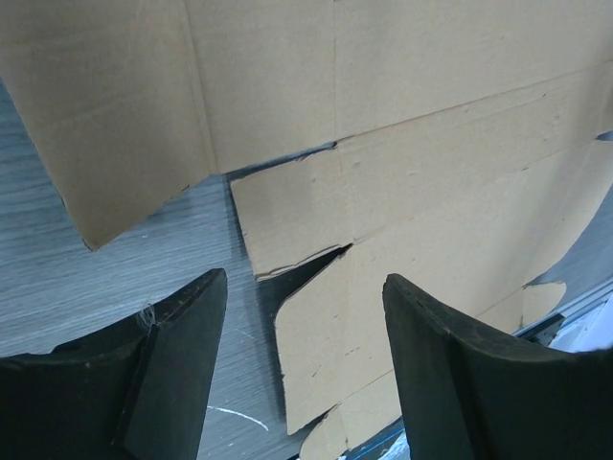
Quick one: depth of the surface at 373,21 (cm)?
16.4
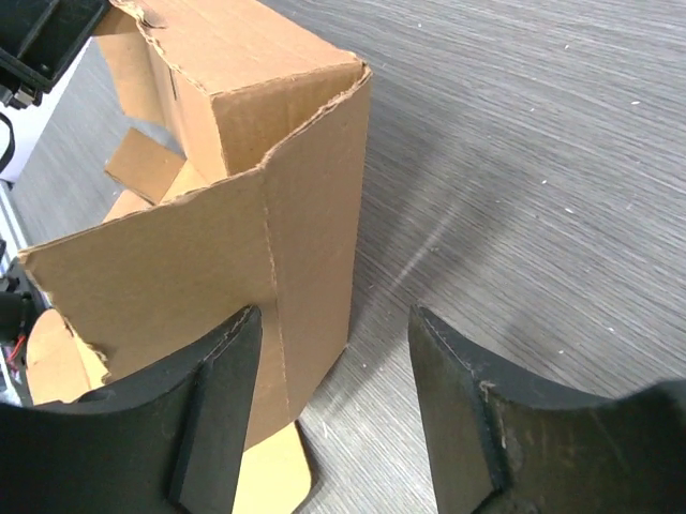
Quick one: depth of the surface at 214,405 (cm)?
9.5
